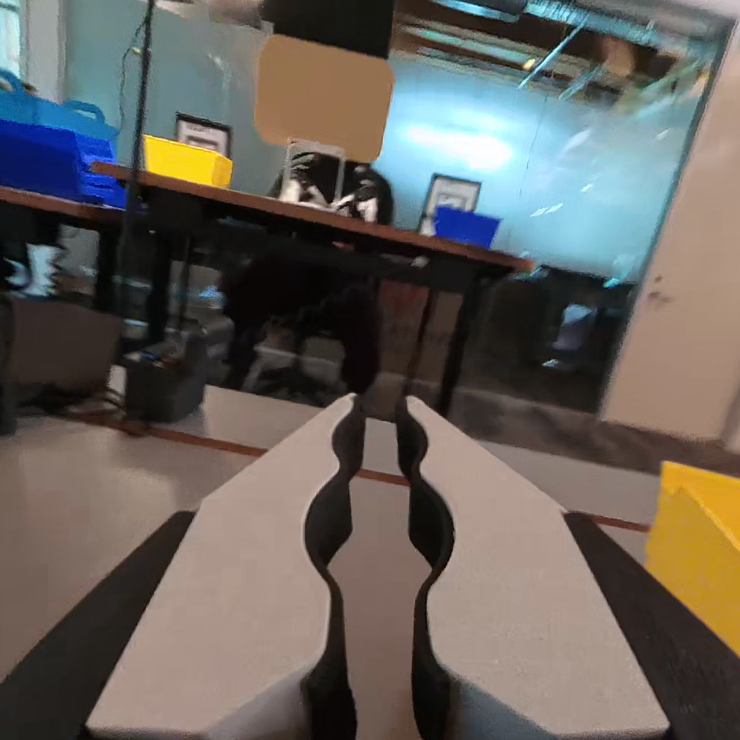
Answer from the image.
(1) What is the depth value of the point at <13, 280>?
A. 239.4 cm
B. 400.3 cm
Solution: A.
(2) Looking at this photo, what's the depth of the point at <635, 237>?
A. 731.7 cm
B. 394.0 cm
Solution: B.
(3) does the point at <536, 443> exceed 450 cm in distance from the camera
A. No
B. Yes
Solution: A.
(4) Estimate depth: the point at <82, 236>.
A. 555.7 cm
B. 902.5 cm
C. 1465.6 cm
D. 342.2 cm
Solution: D.
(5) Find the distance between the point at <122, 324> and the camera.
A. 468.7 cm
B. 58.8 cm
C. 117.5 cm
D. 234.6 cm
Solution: B.
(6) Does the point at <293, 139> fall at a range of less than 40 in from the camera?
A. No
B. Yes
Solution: A.
